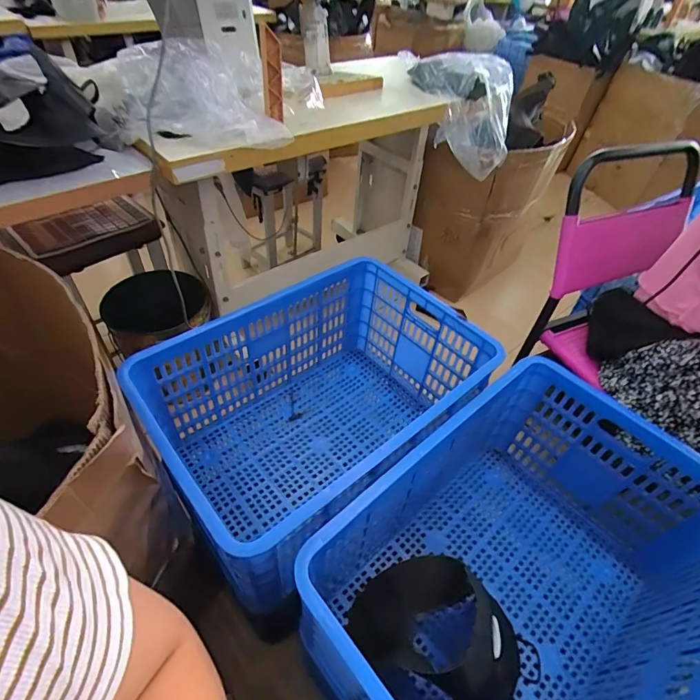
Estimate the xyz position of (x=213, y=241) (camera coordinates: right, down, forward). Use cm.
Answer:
(-38.2, -30.3, 114.3)

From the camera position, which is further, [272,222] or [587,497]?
[272,222]

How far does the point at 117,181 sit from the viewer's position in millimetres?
794

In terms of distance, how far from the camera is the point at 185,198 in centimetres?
106.4

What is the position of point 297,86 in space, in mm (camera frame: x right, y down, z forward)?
(-142, -711, 1105)

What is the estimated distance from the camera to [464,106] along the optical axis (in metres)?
1.30

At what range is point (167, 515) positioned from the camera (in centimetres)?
66.9

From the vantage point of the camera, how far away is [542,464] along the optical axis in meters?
0.89

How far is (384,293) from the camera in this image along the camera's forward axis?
3.122 feet

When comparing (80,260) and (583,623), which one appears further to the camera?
(80,260)

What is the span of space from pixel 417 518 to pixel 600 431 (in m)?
0.38

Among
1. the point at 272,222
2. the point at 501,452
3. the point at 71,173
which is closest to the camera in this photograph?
the point at 71,173

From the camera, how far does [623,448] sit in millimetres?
736

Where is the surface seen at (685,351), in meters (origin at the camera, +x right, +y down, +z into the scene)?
(0.624, 0.002, 0.760)

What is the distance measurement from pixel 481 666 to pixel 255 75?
1.24m

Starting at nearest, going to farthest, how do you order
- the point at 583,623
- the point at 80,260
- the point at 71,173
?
the point at 583,623 < the point at 71,173 < the point at 80,260

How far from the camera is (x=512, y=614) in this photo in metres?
0.73

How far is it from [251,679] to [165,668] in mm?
859

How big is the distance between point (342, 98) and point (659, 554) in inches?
54.54

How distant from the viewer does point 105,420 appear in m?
0.49

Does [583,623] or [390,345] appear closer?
[583,623]

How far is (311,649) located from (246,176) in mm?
1271

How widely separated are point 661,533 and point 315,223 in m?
1.62
